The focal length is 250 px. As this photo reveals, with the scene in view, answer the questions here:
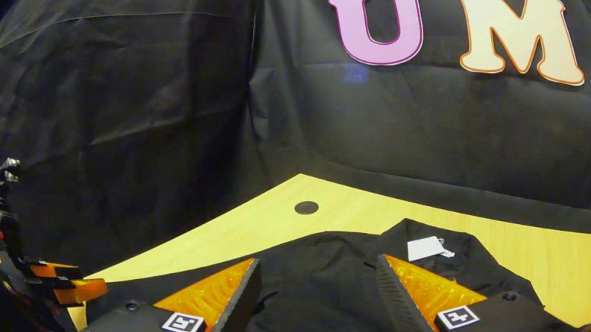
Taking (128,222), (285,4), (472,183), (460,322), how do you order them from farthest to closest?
(285,4)
(128,222)
(472,183)
(460,322)

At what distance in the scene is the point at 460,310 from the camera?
0.06 metres

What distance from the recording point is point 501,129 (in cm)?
43.4

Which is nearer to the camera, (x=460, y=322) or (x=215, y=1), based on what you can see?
(x=460, y=322)

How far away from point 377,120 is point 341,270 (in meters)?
0.50

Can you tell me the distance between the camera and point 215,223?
0.48 meters

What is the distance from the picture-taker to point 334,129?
778mm

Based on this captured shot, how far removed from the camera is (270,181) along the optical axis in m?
1.07

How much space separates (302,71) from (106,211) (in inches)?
32.45

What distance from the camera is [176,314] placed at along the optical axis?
0.07 meters

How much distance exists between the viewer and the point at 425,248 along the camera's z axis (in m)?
0.34

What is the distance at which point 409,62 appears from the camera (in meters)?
0.55

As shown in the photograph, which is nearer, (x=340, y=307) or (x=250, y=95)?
(x=340, y=307)

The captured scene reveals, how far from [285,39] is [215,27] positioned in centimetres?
26.4

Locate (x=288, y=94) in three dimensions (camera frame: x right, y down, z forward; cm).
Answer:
(-2.9, -29.8, 86.1)

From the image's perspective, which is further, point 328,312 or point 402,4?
point 402,4

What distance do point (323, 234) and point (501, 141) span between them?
0.50m

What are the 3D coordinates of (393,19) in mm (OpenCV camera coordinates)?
(262, -466, 528)

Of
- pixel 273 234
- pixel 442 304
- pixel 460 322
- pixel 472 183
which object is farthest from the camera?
pixel 472 183

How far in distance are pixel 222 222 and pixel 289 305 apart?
26.6 cm

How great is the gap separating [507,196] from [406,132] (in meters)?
0.35

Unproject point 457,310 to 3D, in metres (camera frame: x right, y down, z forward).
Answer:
(0.060, 0.061, 0.061)

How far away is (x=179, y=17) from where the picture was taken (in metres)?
0.60
